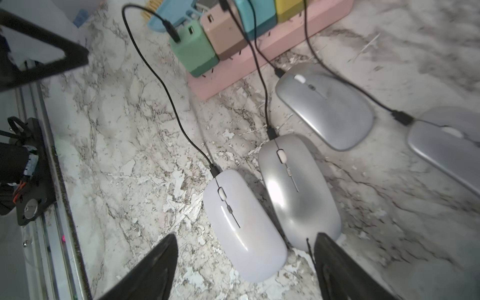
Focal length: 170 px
What's the grasp width for the flat white wireless mouse at column 244, row 225? Give it in inches. A rough figure will do. Leave out the unit. Answer: 2
